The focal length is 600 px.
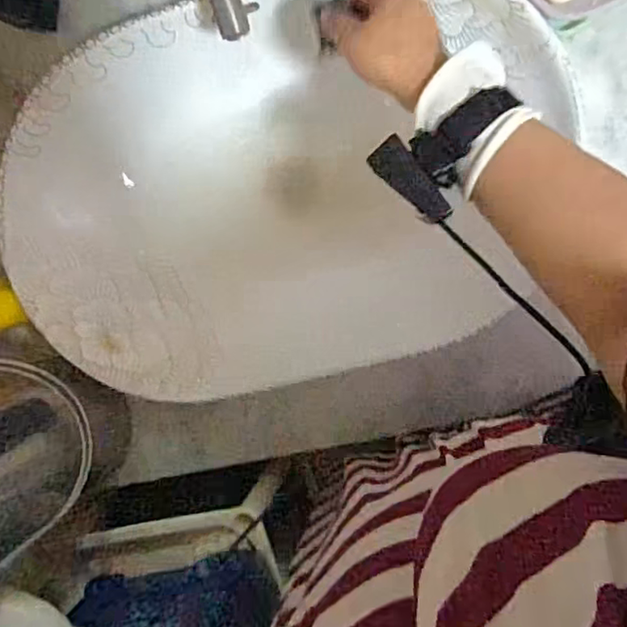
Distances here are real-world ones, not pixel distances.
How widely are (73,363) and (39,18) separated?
37.5 cm

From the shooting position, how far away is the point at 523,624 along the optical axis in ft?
0.832

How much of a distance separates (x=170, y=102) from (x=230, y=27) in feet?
0.513

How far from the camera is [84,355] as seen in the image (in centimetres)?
63.9

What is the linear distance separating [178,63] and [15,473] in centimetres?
42.0

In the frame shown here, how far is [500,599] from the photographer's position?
0.866ft

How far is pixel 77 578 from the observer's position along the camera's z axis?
582 millimetres

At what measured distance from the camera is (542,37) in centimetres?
50.8

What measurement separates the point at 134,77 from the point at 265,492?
0.474 metres

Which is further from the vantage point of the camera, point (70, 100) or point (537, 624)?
point (70, 100)

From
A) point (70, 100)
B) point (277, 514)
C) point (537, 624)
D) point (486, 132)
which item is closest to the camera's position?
point (537, 624)

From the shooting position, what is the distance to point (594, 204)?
0.343 m

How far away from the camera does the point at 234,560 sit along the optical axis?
0.647 m

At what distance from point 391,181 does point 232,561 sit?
438mm

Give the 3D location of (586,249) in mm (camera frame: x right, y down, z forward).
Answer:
(164, -40, 351)

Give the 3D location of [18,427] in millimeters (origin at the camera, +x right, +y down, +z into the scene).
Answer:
(-251, 94, 529)

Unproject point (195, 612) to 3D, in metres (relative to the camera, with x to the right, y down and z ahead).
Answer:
(-0.115, 0.286, 0.614)

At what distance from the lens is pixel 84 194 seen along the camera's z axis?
0.658 meters

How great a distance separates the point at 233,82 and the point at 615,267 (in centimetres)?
45.2

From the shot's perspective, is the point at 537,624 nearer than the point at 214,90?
Yes

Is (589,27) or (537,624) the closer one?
(537,624)

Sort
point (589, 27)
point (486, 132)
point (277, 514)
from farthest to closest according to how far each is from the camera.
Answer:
1. point (277, 514)
2. point (589, 27)
3. point (486, 132)

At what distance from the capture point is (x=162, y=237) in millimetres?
693
